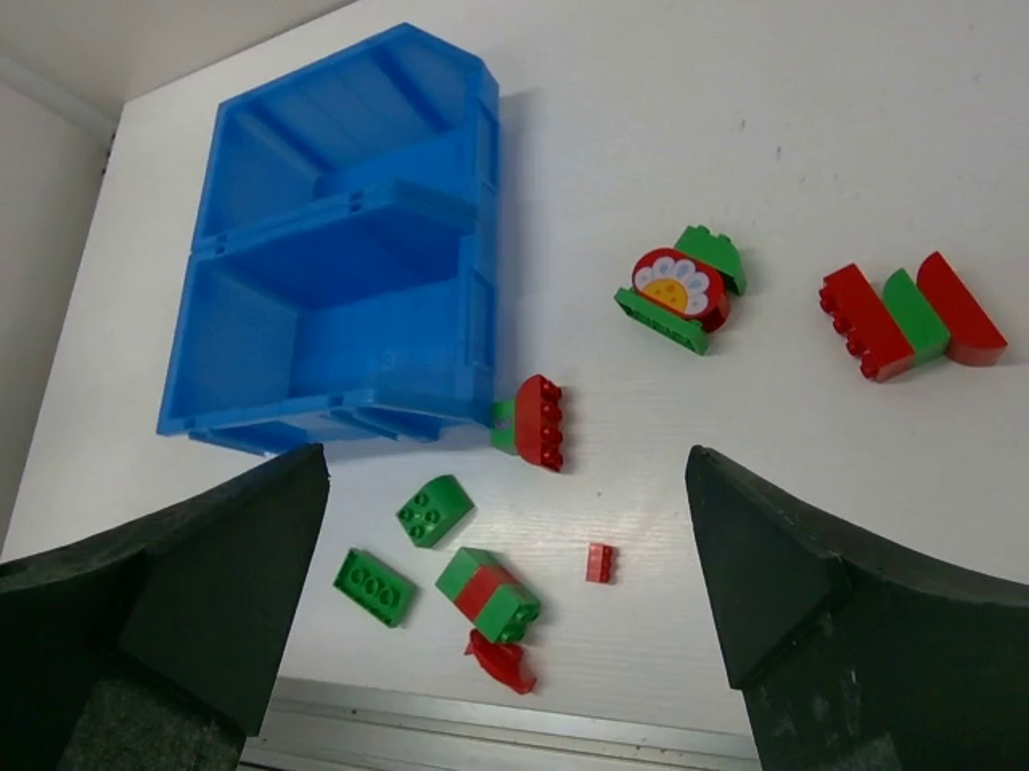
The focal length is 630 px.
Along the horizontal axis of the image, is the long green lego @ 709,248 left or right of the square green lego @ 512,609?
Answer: right
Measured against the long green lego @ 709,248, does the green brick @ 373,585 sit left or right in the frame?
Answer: left
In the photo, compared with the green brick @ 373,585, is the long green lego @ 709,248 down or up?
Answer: up
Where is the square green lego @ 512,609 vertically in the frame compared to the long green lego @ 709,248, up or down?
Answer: down
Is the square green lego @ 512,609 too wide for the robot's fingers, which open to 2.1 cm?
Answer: yes
